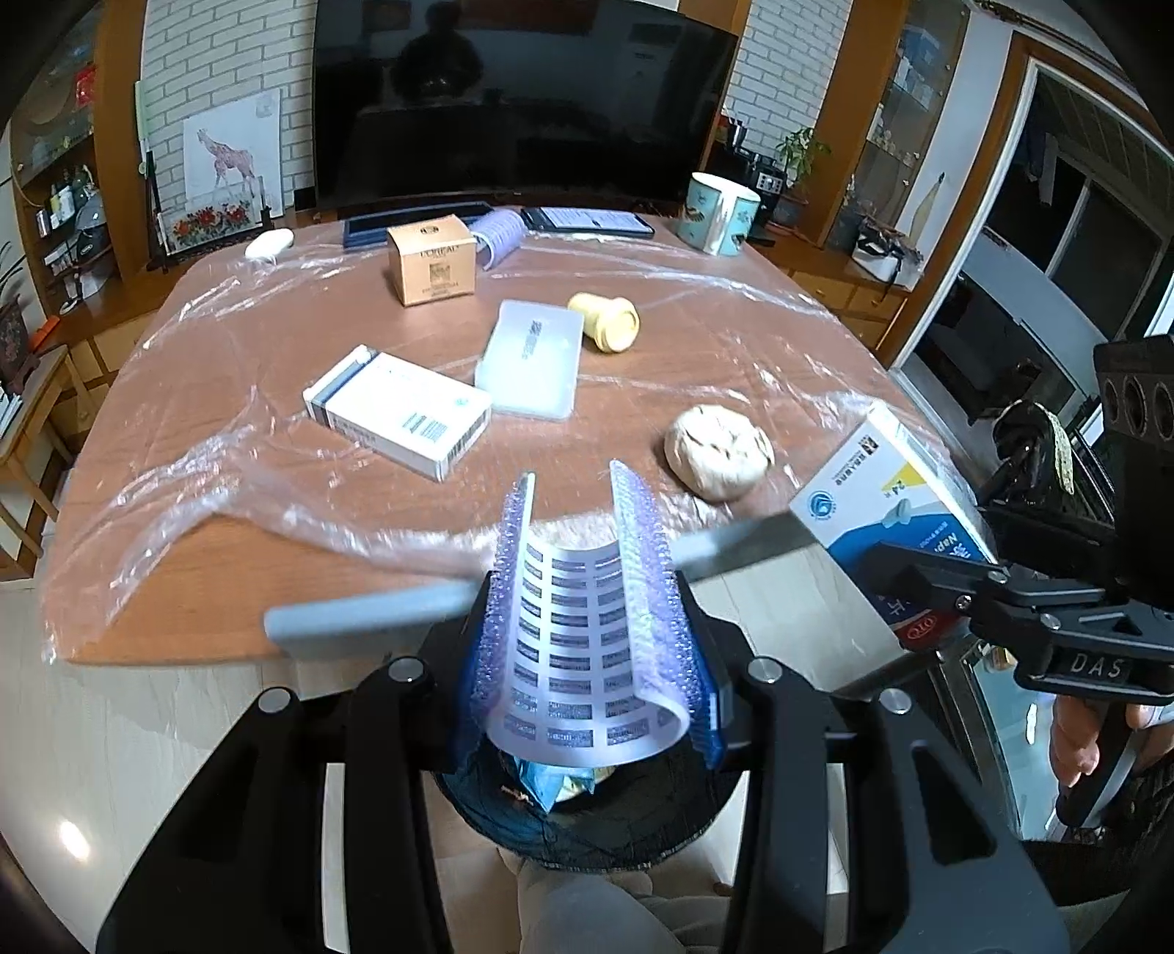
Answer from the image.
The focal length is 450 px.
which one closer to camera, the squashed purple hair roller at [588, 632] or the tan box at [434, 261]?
squashed purple hair roller

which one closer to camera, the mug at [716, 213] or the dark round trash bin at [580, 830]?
dark round trash bin

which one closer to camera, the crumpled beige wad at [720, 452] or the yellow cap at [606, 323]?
crumpled beige wad

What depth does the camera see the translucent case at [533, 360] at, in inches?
9.4

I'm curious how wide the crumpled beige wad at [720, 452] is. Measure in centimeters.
5.3

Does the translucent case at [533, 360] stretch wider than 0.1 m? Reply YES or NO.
NO

